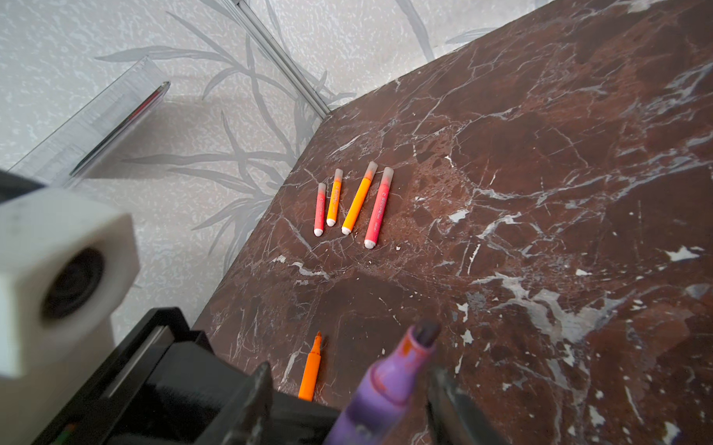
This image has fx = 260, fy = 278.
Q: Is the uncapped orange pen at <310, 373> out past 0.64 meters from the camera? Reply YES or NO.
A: NO
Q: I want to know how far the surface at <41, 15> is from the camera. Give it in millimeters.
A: 472 millimeters
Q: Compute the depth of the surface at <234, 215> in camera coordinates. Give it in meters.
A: 0.713 meters
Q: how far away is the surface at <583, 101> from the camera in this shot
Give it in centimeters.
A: 28.1 centimeters
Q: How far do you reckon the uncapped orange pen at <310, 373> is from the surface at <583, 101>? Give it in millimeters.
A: 395 millimeters
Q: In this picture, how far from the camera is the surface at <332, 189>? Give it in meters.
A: 0.496 meters
